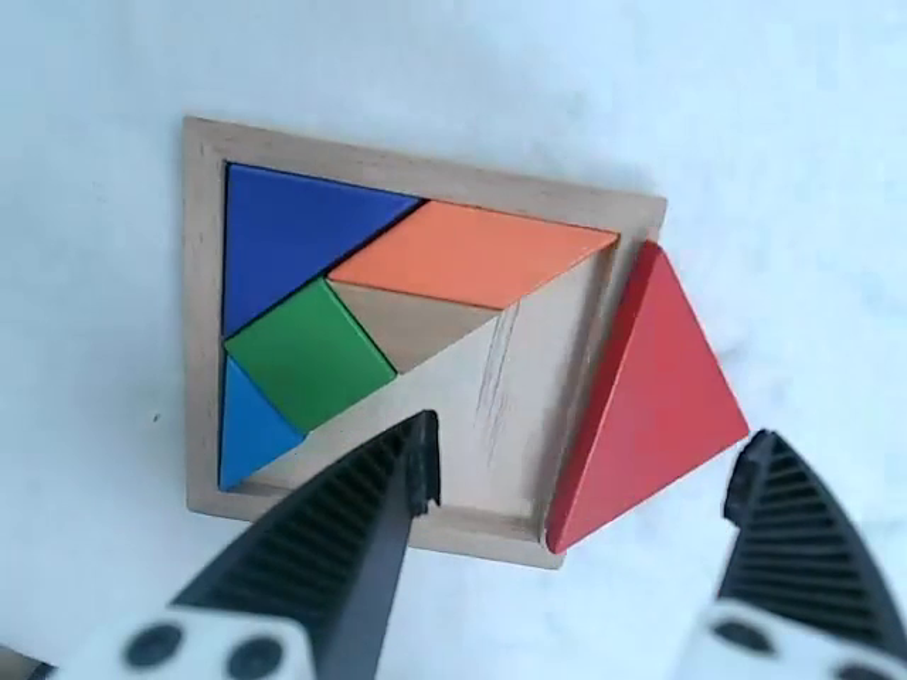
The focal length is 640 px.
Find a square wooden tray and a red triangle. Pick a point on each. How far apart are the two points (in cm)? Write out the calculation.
Square wooden tray: pixel (424, 166), depth ≈ 16.4 cm
Red triangle: pixel (645, 398), depth ≈ 18.5 cm
Gap in the image plane ≈ 8.8 cm
Depth gap = 18.5 − 16.4 = 2.1 cm
Total distance = √(gap in the image plane² + depth gap²) = √(8.8² + 2.1²) = 9.0 cm
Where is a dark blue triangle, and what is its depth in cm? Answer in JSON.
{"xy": [291, 241], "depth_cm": 17.6}
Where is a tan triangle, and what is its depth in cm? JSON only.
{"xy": [413, 319], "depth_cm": 18.1}
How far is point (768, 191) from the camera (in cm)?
17.0
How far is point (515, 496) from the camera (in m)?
0.21
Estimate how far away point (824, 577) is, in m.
0.09
